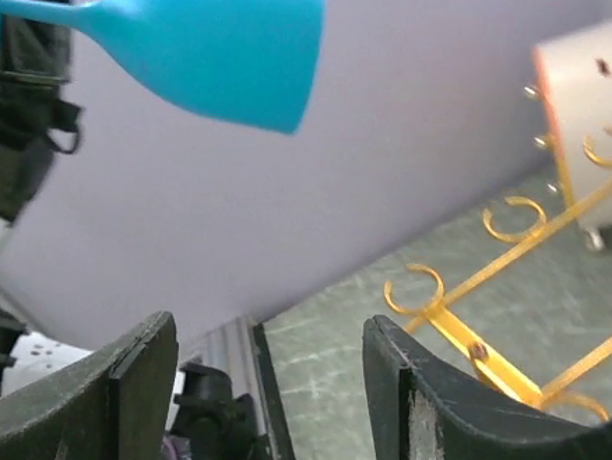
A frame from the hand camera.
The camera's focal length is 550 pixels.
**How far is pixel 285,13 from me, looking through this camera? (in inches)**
Around 10.0 in

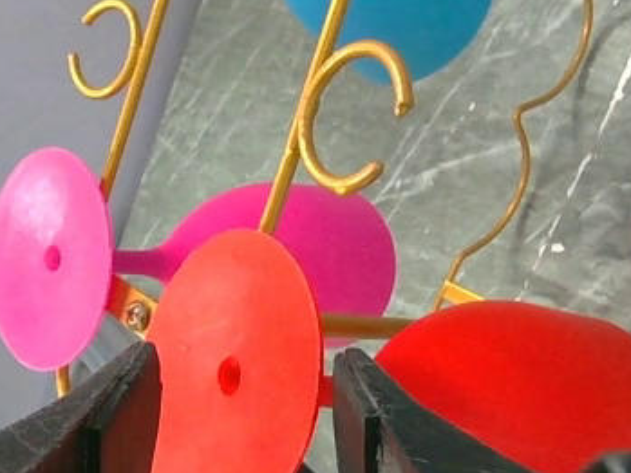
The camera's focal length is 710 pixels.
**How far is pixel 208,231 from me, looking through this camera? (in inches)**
Around 11.7 in

